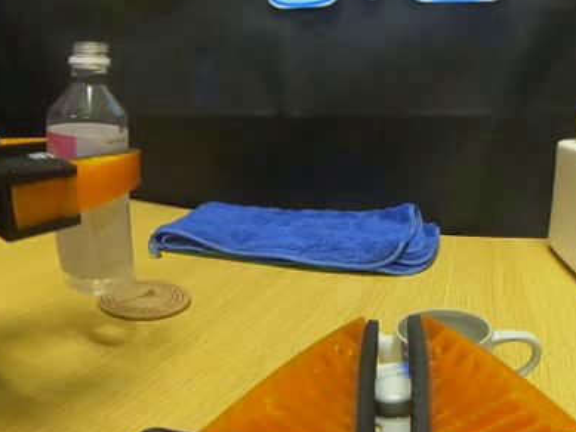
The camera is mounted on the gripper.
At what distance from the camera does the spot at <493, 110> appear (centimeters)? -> 30.1
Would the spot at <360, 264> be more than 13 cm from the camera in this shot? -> yep
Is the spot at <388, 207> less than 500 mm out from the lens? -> yep
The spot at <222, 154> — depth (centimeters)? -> 38.9
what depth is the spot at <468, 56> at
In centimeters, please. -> 29.7
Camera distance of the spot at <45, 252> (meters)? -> 0.309
